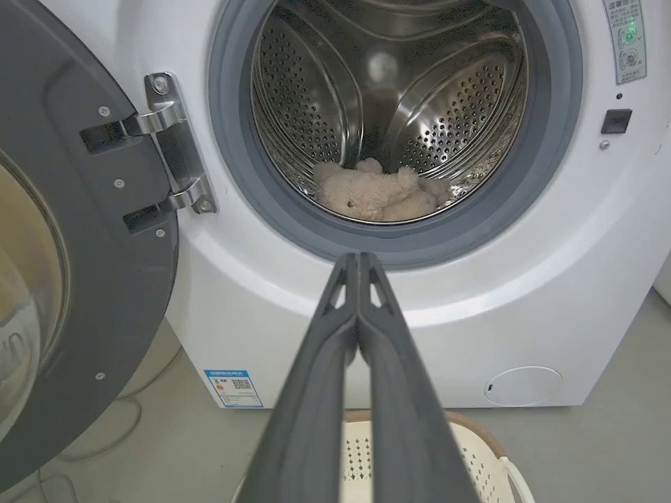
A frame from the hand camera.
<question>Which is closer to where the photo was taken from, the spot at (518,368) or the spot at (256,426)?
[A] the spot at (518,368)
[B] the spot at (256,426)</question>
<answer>[A]</answer>
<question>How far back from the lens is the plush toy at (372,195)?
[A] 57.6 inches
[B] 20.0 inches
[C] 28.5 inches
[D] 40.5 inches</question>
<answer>[B]</answer>
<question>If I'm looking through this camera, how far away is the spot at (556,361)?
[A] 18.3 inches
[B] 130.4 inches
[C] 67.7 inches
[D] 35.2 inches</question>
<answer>[A]</answer>
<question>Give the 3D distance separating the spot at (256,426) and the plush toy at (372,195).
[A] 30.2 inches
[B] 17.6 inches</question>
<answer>[B]</answer>
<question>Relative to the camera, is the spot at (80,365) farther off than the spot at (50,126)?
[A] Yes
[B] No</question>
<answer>[A]</answer>
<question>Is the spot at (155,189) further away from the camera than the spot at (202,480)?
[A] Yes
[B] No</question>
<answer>[B]</answer>
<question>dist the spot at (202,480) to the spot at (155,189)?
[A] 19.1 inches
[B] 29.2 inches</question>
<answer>[A]</answer>
